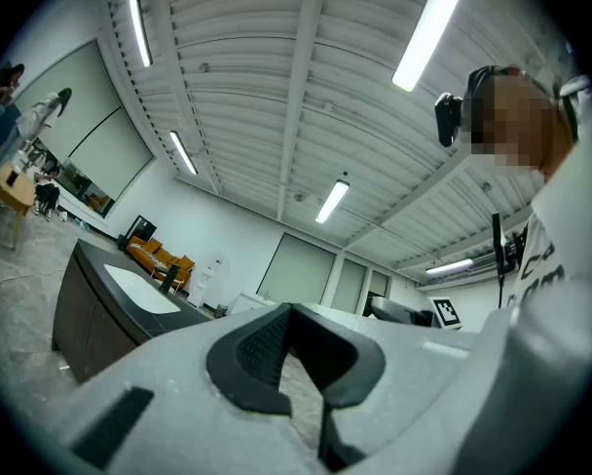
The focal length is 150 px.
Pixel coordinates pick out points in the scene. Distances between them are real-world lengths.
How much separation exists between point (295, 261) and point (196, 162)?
3747mm

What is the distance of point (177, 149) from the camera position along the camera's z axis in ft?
9.408

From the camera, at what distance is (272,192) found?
10.675 feet

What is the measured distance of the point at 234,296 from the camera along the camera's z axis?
324.9 cm

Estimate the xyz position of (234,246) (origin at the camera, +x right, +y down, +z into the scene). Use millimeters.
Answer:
(-1619, 236, 3662)

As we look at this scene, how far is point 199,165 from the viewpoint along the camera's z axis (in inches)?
125.19

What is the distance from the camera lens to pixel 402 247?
10.382ft

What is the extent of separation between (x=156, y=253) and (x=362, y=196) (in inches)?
194.62

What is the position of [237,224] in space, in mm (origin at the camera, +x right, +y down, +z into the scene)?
(-1630, -348, 3873)

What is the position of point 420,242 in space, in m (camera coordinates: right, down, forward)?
(2.723, 0.124, 2.697)

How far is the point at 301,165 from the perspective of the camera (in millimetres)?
2263

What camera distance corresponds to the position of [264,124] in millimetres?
1772

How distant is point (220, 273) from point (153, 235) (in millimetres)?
2474

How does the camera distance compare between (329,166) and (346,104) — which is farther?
(329,166)

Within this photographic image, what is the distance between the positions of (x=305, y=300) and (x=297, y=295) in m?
0.255

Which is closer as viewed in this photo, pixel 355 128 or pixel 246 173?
pixel 355 128

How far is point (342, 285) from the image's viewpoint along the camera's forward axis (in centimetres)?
388.3

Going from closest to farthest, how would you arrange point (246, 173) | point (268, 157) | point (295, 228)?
1. point (268, 157)
2. point (246, 173)
3. point (295, 228)

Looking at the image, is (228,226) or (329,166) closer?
(329,166)

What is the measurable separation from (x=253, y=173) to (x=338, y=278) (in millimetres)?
3354

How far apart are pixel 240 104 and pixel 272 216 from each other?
8.860 ft

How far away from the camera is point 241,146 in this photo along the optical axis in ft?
7.506

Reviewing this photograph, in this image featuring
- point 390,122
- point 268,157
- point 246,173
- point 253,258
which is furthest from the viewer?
point 253,258
